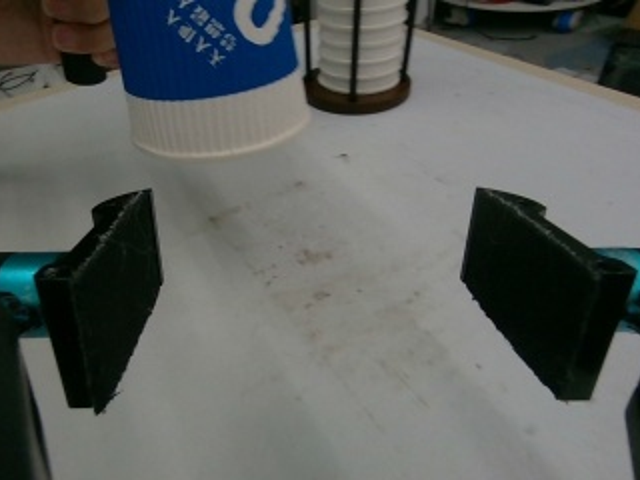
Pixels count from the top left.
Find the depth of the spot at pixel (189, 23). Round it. 14 cm.
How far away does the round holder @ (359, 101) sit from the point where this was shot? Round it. 39 cm.
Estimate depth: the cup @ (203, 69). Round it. 14 cm.
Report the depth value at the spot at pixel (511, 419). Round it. 19 cm.
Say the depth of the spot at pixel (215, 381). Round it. 20 cm.
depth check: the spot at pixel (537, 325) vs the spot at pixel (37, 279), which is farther The spot at pixel (537, 325).
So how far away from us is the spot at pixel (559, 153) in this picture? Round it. 34 cm.
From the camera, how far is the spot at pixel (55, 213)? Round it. 29 cm.
